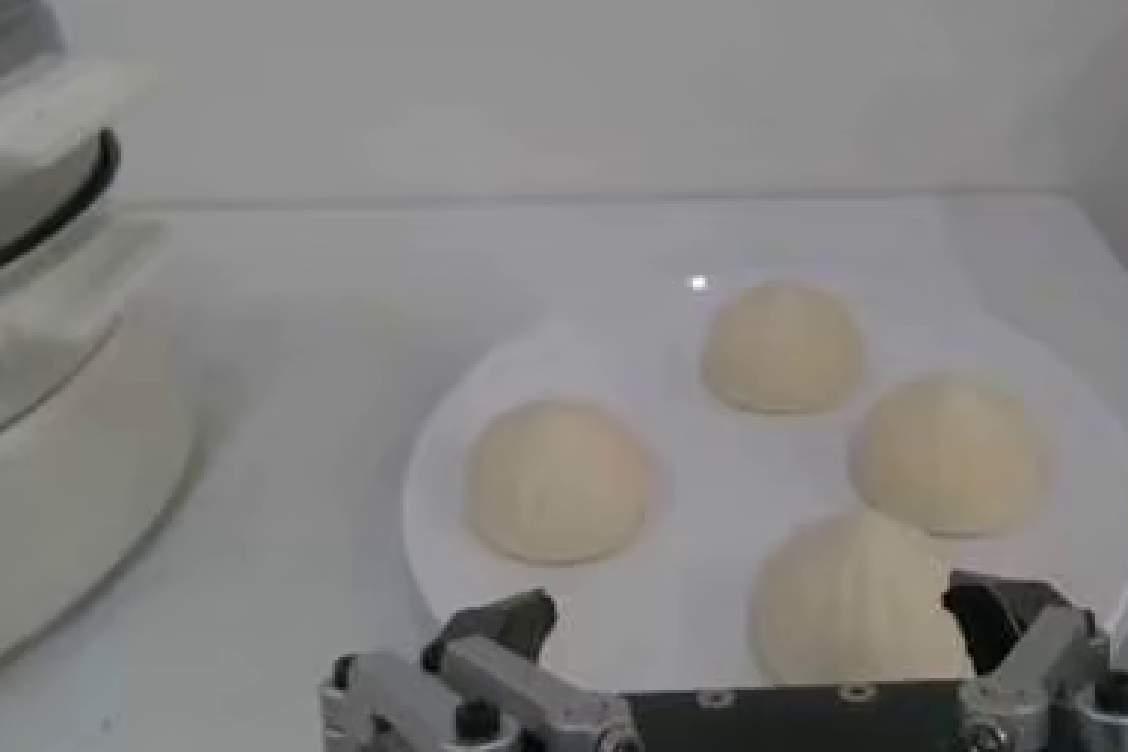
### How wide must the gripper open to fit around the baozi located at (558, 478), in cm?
8.1 centimetres.

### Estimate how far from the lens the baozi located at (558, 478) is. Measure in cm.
43.4 centimetres.

